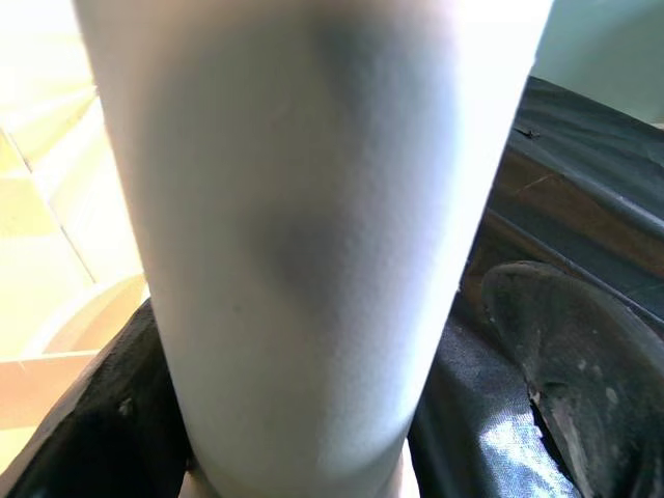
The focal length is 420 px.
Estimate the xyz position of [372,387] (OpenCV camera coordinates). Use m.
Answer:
(0.005, 0.019, 0.054)

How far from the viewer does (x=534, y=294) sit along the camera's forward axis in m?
0.08

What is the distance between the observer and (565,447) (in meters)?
0.07

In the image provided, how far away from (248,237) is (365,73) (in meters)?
0.02

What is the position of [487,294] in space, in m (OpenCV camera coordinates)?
(0.035, 0.011, 0.094)

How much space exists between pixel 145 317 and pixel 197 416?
0.062ft

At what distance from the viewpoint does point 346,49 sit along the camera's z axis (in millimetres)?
38

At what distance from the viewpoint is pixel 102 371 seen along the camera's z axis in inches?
2.37

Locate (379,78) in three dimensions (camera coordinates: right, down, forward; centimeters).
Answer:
(0.4, -1.5, 3.9)

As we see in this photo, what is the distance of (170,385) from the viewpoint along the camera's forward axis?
6.2cm

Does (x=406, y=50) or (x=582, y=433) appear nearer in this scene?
(x=406, y=50)

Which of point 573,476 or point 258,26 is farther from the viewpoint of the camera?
point 573,476

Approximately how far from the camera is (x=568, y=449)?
6.5 centimetres

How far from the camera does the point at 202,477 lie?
0.215 feet

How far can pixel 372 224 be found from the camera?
0.151ft

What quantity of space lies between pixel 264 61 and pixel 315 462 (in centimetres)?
5.0

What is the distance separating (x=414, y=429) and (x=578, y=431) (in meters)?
0.03

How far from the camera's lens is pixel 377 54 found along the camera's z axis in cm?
3.8

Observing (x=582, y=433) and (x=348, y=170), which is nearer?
(x=348, y=170)

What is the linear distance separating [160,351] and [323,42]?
50 mm

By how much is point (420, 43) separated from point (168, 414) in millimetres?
60
